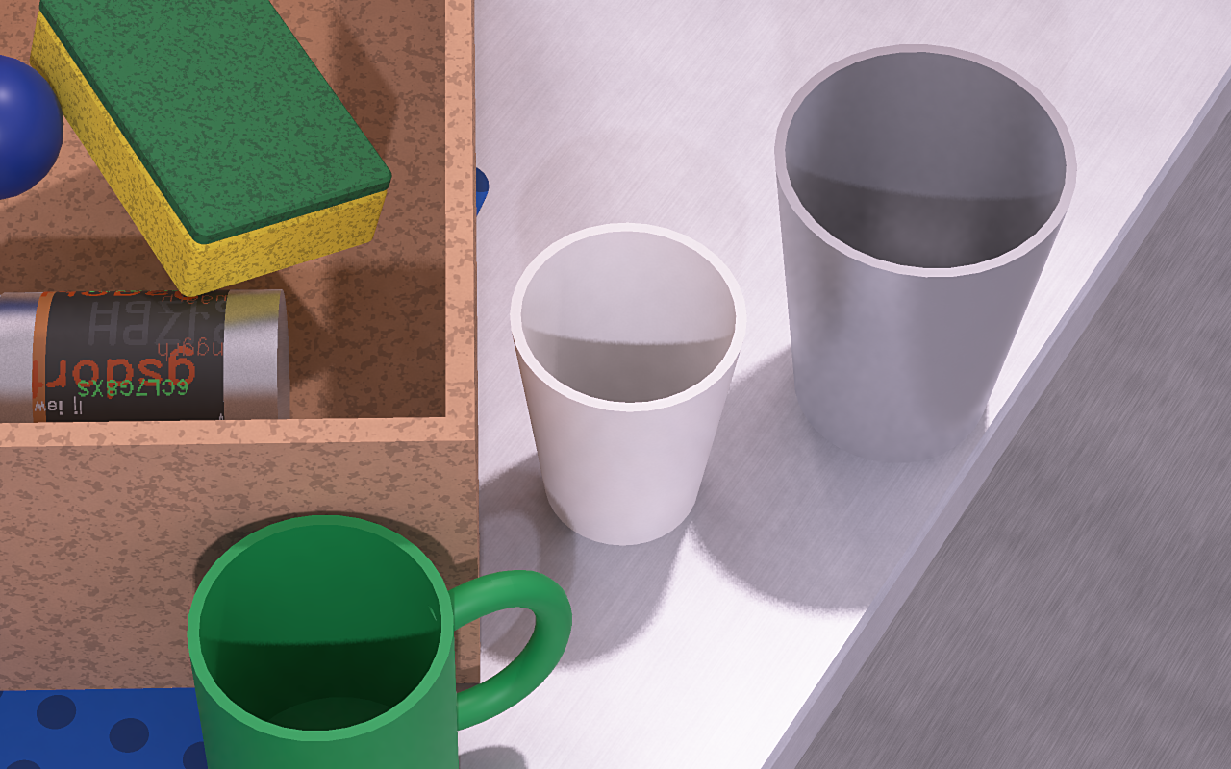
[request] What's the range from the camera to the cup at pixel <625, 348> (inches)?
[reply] 37.5 inches
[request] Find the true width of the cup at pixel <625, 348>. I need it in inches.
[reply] 2.4 inches
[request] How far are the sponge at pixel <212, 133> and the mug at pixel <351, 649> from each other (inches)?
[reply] 6.1 inches
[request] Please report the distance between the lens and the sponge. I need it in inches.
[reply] 36.8 inches
